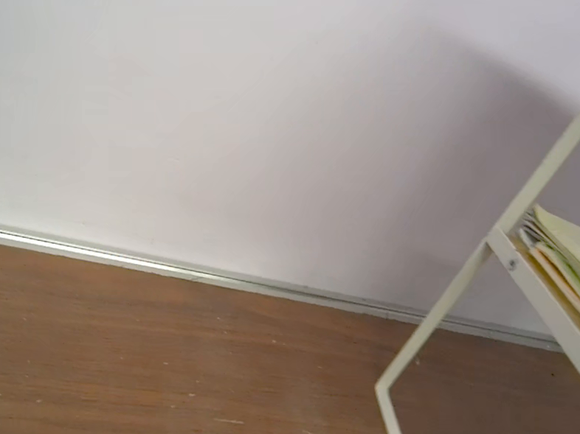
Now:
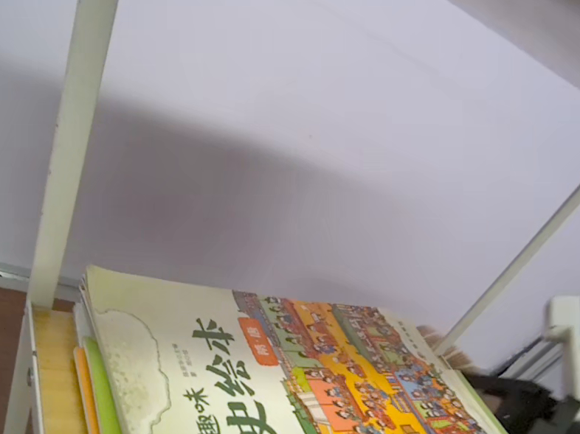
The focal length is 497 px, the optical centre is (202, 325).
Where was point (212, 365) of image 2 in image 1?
moved
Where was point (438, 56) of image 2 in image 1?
out of view
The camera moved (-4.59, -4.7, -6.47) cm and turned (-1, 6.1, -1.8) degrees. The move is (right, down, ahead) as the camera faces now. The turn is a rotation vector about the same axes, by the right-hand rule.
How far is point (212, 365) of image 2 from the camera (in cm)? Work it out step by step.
In image 1: it moved, so can't triangulate
Depth by eye ≈ 21.7 cm
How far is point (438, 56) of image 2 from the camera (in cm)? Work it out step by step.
In image 1: out of view, so can't triangulate
Depth by eye ≈ 42.7 cm
